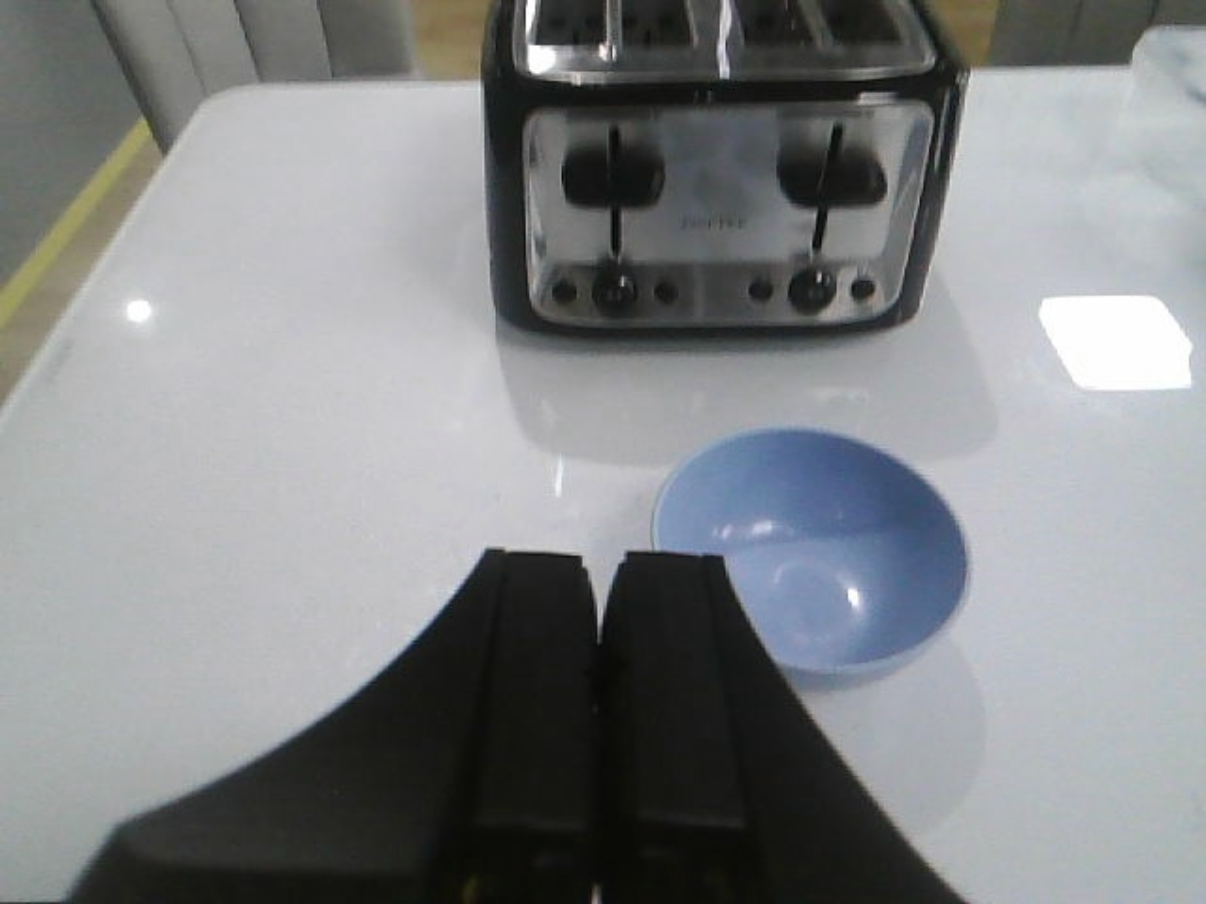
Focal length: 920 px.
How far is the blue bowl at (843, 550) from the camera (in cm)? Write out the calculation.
True span ≈ 12.6 cm
Edge pixels: (717, 444), (924, 641)
Span in pixels = sqrt((924 - 717)^2 + (641 - 444)^2) = 286 px
Depth = focal length * true span / span in pixels = 920 * 12.6 / 286 = 40.5 cm
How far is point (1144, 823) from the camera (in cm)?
36.3
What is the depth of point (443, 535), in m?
0.470
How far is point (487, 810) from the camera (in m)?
0.072
